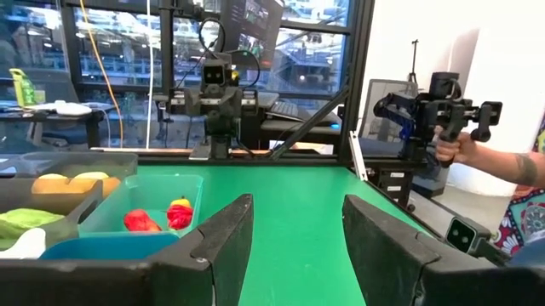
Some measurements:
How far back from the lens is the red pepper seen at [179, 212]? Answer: About 16.5 in
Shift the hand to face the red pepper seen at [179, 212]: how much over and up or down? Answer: 6.2 in left, 6.6 in down
